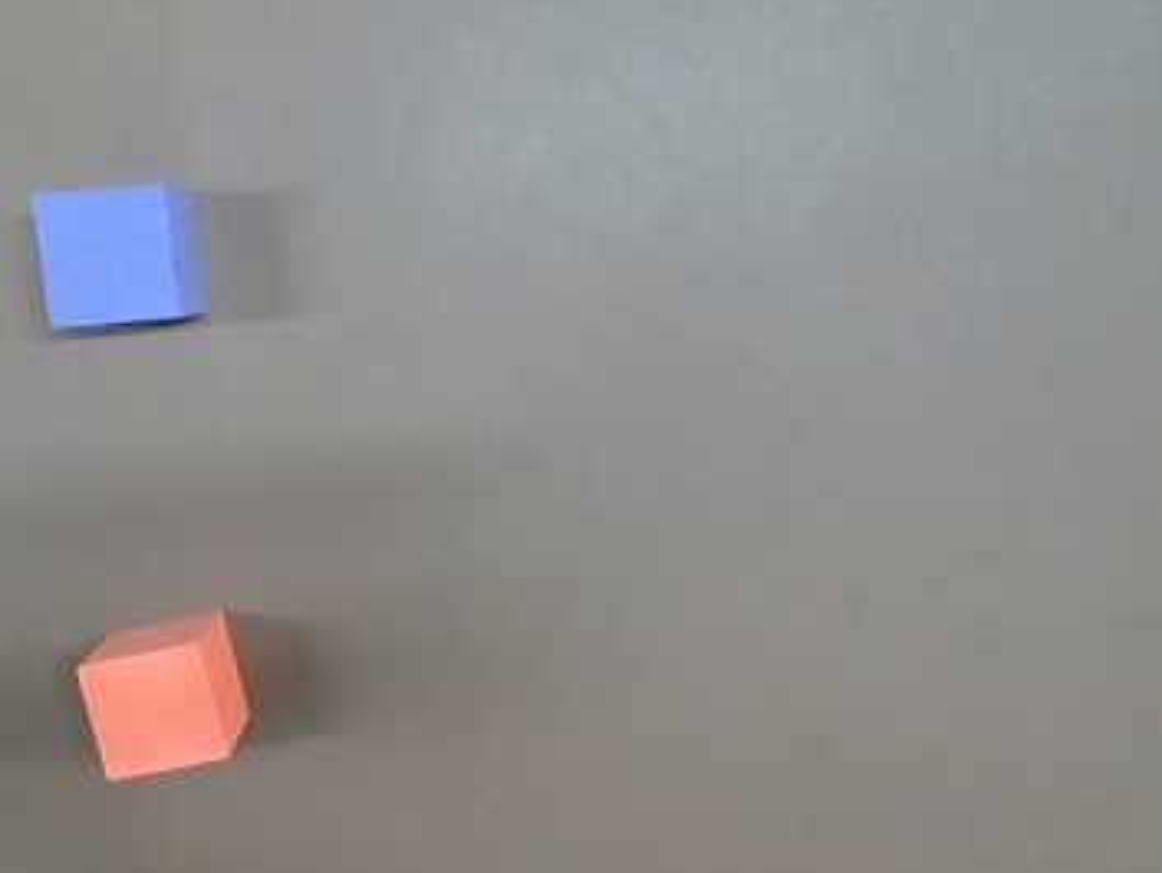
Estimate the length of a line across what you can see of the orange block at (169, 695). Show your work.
Real size: about 7.2 cm
Opposite edges: (89, 712), (237, 682)
Size in the image = sqrt((237 - 89)^2 + (712 - 682)^2) = 151 px
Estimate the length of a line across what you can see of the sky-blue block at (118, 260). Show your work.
Real size: about 5.9 cm
Opposite edges: (113, 190), (124, 325)
Size in the image = sqrt((124 - 113)^2 + (325 - 190)^2) = 135 px
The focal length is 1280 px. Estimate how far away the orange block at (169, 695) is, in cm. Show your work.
Depth = focal length * real size / size in the image = 1280 * 7.2 / 151 = 61.0 cm
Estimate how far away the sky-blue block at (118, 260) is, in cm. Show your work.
Depth = focal length * real size / size in the image = 1280 * 5.9 / 135 = 55.9 cm
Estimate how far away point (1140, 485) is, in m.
0.66
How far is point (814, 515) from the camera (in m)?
0.66
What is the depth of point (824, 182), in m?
0.62
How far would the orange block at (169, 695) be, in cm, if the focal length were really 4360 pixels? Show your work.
Depth = focal length * real size / size in the image = 4360 * 7.2 / 151 = 207.9 cm
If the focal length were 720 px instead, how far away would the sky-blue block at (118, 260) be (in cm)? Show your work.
Depth = focal length * real size / size in the image = 720 * 5.9 / 135 = 31.5 cm
